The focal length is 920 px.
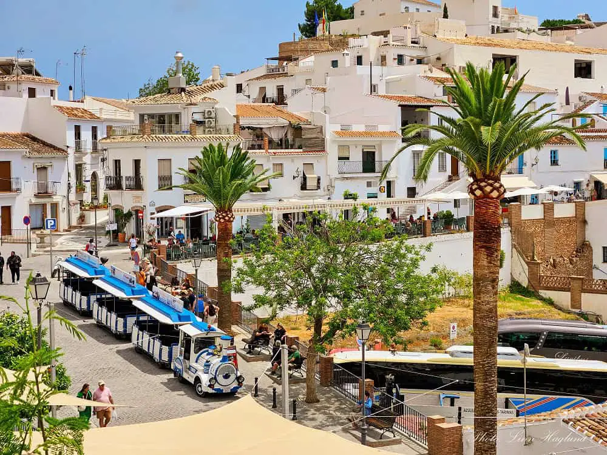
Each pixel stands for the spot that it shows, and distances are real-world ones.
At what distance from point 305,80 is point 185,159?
29959mm

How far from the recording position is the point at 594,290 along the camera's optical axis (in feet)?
151

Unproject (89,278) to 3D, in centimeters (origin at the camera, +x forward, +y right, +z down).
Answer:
(3070, -714, 169)

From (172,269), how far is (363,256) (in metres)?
12.1

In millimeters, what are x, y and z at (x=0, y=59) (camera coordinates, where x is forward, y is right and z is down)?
(69438, -22848, -12673)

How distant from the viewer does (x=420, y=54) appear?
2970 inches

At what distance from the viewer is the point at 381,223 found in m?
28.0

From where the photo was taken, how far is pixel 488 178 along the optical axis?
20234mm

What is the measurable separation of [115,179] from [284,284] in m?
21.8

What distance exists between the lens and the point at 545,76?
245 feet

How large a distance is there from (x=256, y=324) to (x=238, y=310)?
1440 millimetres

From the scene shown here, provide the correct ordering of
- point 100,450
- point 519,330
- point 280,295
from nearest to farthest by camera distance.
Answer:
point 100,450 → point 280,295 → point 519,330

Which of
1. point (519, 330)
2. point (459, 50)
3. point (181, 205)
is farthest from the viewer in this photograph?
point (459, 50)

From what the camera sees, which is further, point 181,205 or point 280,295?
point 181,205

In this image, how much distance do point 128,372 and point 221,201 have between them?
752 centimetres

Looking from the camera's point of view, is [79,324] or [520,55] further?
[520,55]

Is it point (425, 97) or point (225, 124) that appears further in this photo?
point (425, 97)

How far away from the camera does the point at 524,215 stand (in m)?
51.8

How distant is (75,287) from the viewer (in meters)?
32.3

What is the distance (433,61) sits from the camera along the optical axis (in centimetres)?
7462

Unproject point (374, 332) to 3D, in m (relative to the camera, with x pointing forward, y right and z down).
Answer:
(26.00, 2.02, 2.96)

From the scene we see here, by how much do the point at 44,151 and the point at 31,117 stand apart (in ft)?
14.5

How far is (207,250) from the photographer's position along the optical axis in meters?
39.1
